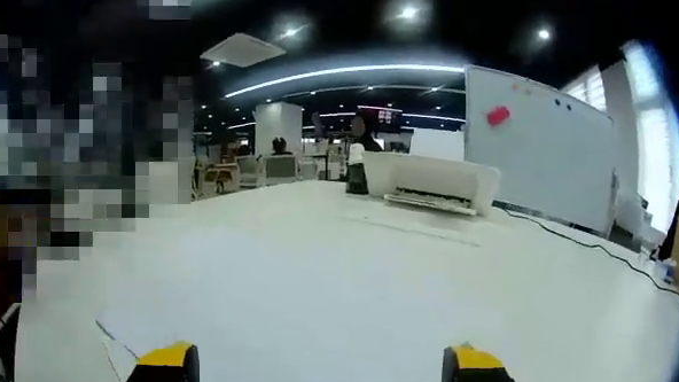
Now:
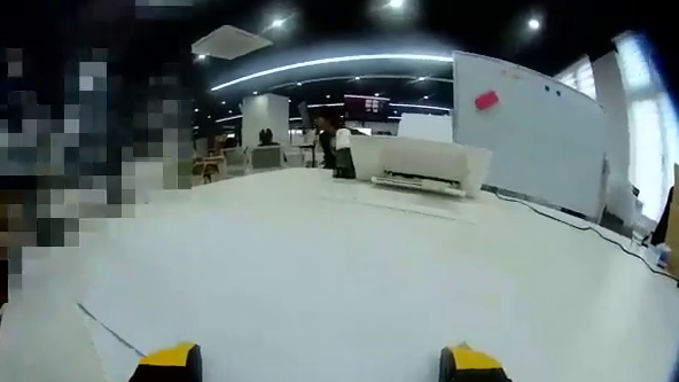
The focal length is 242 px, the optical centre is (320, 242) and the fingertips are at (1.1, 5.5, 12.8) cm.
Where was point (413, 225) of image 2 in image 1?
[423, 245]
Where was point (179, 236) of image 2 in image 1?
[191, 253]
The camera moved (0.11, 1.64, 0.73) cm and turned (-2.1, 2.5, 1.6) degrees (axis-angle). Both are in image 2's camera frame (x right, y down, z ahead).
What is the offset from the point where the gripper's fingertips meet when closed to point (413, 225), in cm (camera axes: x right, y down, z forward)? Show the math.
In image 1: (423, 245)
Lens distortion: too large to triangulate
Depth by eye ≈ 33.8 cm
Right of the camera ≈ 13.7 cm
Down from the camera ≈ -2.5 cm
Offset = (right, down, depth) - fingertips = (13.7, -2.5, 33.8) - (1.1, 5.5, 12.8) = (12.6, -8.0, 21.0) cm
Between the fingers? no
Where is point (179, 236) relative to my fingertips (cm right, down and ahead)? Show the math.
In image 1: (191, 253)
Lens distortion: too large to triangulate
Depth by eye ≈ 28.0 cm
Right of the camera ≈ -18.5 cm
Down from the camera ≈ -0.7 cm
Offset = (right, down, depth) - fingertips = (-18.5, -0.7, 28.0) - (1.1, 5.5, 12.8) = (-19.6, -6.2, 15.2) cm
Between the fingers? no
